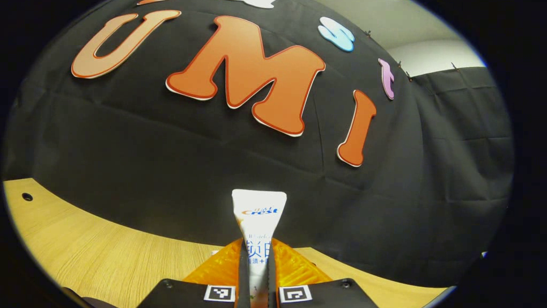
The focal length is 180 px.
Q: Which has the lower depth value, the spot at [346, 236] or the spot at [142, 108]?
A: spot at [142, 108]
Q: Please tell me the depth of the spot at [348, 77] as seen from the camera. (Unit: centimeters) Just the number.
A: 57.1
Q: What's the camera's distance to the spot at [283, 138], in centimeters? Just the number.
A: 47.6
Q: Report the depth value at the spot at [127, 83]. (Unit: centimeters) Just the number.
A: 26.3
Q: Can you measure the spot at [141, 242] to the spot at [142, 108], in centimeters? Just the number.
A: 37.4
